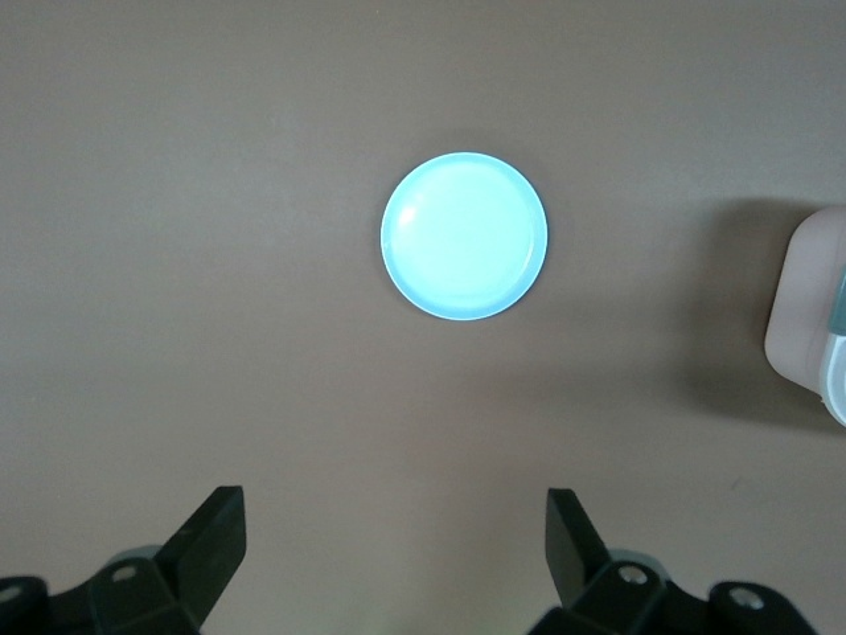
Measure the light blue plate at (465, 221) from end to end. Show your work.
True size: about 18.5 cm
Edge pixels: (463, 152), (463, 319)
Apparent size = 319 - 152 = 167 px
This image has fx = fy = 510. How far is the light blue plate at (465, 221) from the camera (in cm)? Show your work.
Distance = focal length * true size / apparent size = 510 * 18.5 / 167 = 56.5 cm
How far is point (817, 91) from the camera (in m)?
0.547
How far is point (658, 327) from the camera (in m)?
0.596
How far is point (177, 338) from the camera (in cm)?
62.1
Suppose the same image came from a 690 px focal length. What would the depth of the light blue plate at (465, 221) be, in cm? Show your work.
Distance = focal length * true size / apparent size = 690 * 18.5 / 167 = 76.4 cm
